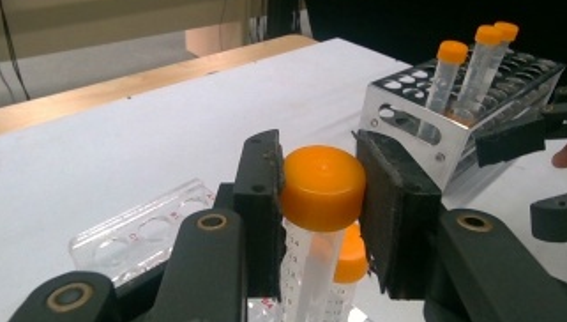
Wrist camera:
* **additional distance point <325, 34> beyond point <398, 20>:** 0.31 m.
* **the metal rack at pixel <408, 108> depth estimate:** 0.34 m.
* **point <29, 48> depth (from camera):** 1.37 m.
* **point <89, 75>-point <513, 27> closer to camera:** Point <513, 27>.
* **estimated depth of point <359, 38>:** 1.42 m.
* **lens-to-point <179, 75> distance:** 0.56 m.
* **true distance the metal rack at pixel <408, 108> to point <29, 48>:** 1.50 m.
